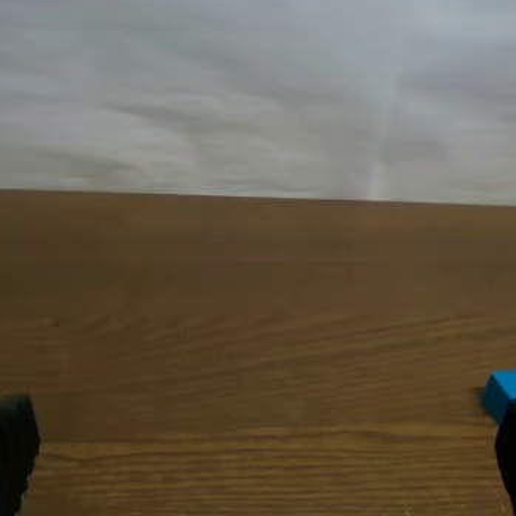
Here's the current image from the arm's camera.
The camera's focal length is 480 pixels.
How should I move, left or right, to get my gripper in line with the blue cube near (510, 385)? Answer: right
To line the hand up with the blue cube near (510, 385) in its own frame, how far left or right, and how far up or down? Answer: 163 mm to the right, 160 mm down
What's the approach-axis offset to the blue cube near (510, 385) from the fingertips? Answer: 198 mm
